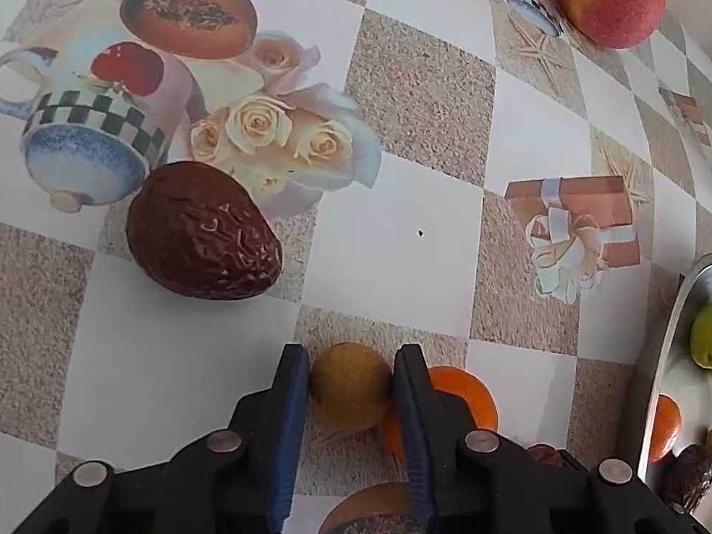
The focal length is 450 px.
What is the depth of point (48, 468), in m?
0.095
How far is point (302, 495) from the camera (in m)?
0.122
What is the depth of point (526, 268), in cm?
17.6
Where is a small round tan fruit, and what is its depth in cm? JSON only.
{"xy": [349, 386], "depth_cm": 11.5}
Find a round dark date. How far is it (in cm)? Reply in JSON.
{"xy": [202, 240], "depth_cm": 10.2}
